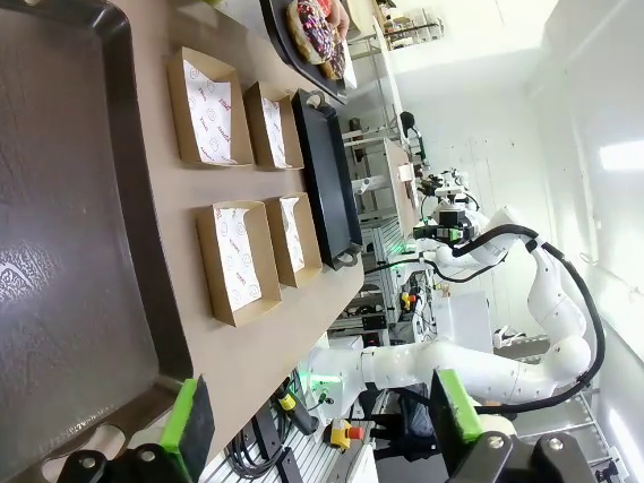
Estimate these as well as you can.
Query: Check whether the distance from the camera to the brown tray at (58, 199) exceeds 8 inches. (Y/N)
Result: Y
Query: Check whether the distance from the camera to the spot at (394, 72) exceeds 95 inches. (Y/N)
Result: Y
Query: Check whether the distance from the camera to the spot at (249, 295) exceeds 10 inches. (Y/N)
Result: Y
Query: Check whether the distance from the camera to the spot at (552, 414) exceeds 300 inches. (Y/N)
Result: N
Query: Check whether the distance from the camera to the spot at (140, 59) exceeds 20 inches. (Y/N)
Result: N
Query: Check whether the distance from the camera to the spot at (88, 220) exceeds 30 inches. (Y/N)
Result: N
